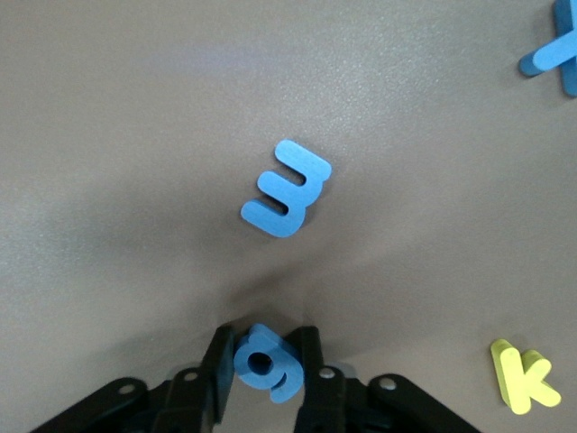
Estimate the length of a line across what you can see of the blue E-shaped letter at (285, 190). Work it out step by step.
Actual span ≈ 2.3 cm
Opposite edges: (260, 176), (310, 204)
Span in the image = √((310 - 260)² + (204 - 176)²) = 57 px
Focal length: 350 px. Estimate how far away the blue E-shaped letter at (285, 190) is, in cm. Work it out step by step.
Distance from the camera = focal length · actual span / span in the image = 350 · 2.3 / 57 = 14.1 cm
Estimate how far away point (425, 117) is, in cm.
13.9
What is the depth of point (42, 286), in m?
0.149
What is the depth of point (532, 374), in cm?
15.1
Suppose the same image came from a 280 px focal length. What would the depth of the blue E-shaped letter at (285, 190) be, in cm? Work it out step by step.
Distance from the camera = focal length · actual span / span in the image = 280 · 2.3 / 57 = 11.3 cm
